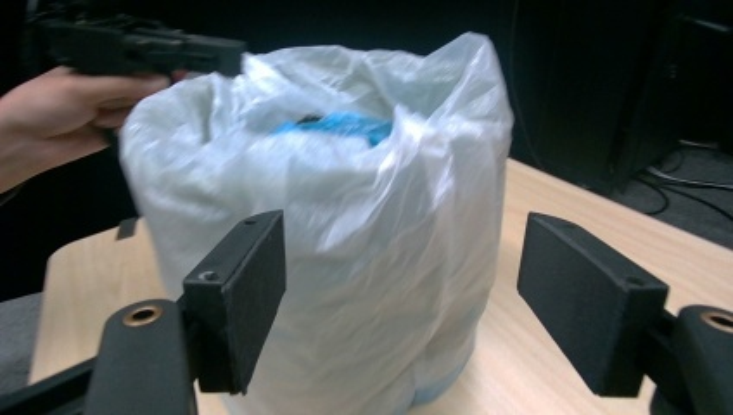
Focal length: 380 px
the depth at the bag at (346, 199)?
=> About 15.7 cm.
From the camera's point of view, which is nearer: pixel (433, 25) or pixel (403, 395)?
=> Pixel (403, 395) is nearer.
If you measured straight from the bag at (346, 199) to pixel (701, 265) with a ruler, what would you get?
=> My estimate is 39.3 cm.
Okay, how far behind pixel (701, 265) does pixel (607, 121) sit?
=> by 106.4 cm
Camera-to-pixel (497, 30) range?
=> It's roughly 141.7 cm from the lens.
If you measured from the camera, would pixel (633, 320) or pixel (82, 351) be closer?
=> Pixel (633, 320) is nearer the lens.
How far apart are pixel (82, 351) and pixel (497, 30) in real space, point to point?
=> It's about 154.2 cm.
